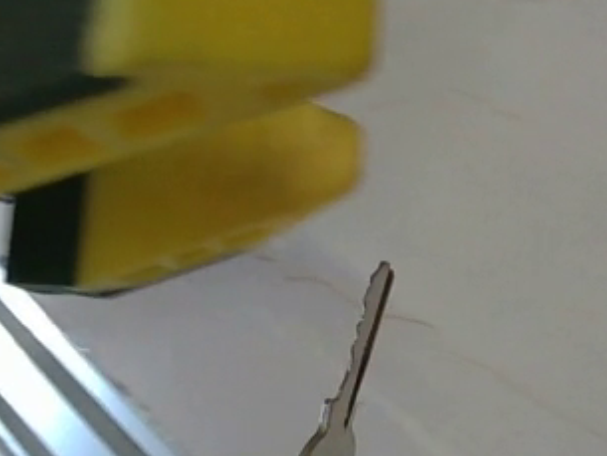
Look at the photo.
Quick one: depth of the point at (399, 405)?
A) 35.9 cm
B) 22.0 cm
B
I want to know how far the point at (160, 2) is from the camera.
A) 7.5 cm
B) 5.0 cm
A
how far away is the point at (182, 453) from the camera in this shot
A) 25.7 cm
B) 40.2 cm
A
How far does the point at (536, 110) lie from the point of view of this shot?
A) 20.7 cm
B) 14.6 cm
A
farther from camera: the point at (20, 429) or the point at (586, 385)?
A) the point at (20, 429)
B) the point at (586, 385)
A
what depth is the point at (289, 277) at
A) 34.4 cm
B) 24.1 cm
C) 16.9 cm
B
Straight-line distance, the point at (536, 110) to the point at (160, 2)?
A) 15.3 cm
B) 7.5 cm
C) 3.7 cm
A
